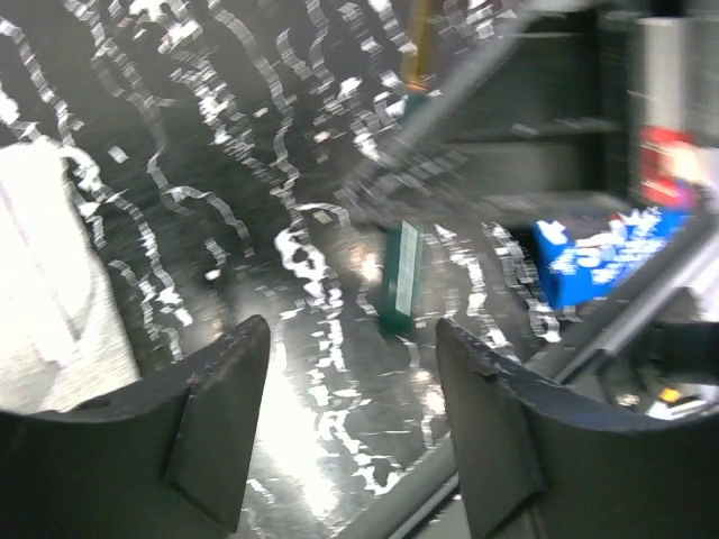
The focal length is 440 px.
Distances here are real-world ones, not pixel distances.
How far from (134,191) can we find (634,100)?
0.884 feet

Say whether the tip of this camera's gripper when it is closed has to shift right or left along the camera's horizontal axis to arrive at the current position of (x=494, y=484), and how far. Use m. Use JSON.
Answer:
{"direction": "right", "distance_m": 0.030}

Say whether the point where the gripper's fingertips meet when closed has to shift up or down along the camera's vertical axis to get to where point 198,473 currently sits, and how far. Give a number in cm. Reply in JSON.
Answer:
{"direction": "down", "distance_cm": 2.0}

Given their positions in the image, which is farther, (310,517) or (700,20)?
(310,517)

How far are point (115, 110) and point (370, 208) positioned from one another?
0.746ft

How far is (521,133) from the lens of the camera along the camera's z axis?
0.132 meters

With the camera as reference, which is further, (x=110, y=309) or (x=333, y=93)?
(x=333, y=93)

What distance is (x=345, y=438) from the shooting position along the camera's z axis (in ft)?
1.024

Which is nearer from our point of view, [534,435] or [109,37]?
[534,435]

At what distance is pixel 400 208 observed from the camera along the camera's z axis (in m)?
0.138

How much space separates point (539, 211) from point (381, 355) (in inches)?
8.67

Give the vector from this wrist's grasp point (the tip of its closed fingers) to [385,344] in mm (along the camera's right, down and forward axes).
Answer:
(21, 35, 188)

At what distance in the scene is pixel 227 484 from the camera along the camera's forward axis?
0.106 metres

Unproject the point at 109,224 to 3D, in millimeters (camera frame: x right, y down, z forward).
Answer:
(-155, -31, 267)

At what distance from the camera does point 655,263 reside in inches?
19.86

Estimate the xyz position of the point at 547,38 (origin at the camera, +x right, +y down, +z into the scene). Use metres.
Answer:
(0.055, -0.069, 0.127)

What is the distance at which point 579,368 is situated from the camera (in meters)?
0.427

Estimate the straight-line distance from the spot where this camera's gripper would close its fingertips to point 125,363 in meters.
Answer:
0.162

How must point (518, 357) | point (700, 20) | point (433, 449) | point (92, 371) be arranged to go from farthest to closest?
point (518, 357) > point (433, 449) > point (92, 371) > point (700, 20)

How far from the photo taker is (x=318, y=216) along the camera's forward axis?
329mm

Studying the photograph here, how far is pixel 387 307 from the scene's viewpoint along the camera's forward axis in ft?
1.124

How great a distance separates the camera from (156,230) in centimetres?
27.9

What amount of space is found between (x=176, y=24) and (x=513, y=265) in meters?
0.336

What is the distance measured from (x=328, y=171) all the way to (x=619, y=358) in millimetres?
346

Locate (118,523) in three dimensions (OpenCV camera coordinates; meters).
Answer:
(-0.036, 0.037, 0.064)

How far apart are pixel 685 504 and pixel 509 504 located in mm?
44

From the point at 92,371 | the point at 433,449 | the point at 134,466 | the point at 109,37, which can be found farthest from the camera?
the point at 433,449
